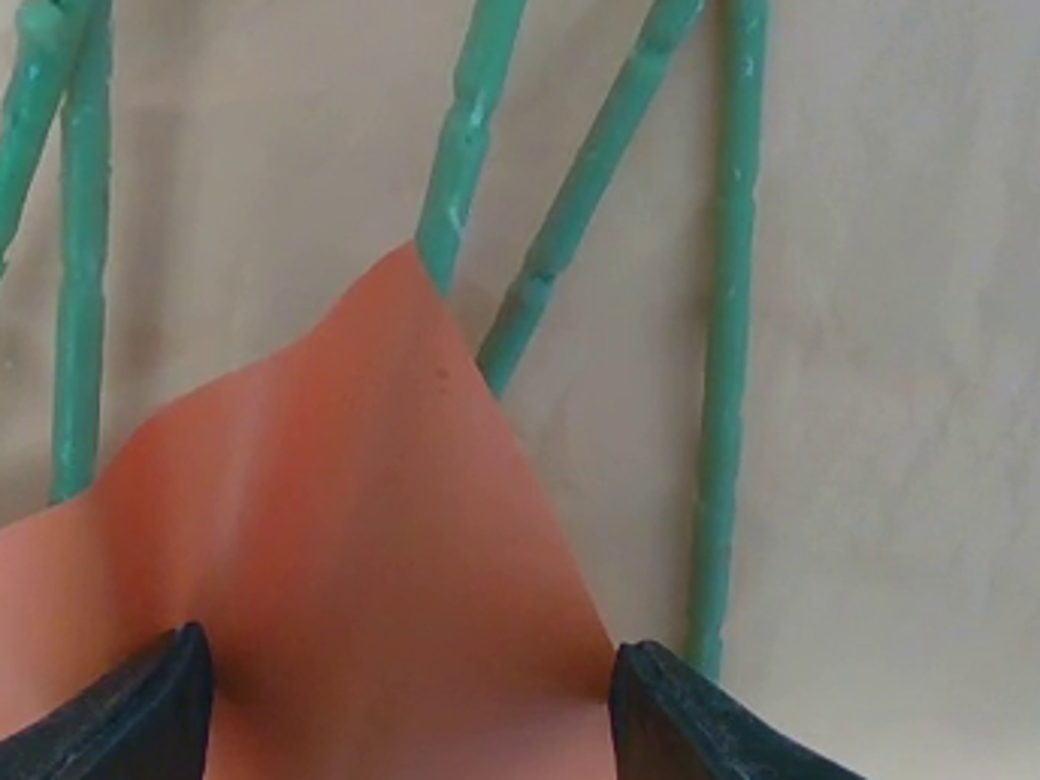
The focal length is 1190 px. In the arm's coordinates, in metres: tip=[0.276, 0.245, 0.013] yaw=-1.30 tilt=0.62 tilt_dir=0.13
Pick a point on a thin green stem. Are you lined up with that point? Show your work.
Thin green stem: pixel (485, 61)
Spot straight below the gripper: (406, 665)
Offset right in the image ≈ 0.010 m
Offset up in the image ≈ 0.072 m
Image right, in the arm's axes = (cos(yaw), sin(yaw)) = (cos(-1.30), sin(-1.30)) = (0.267, -0.964)
Image up, in the arm's axes = (-sin(yaw), cos(yaw)) = (0.964, 0.267)
Move = offset right × image right + offset up × image up = 0.010 × (0.267, -0.964) + 0.072 × (0.964, 0.267) = (0.072, 0.010) m
New position = tip + move = (0.276, 0.245) + (0.072, 0.010) = (0.348, 0.255) m
Distance to move = √(0.072² + 0.010²) = 0.073 m
Lined up (within 0.02 m)? 0.073 ≥ 0.02, so no
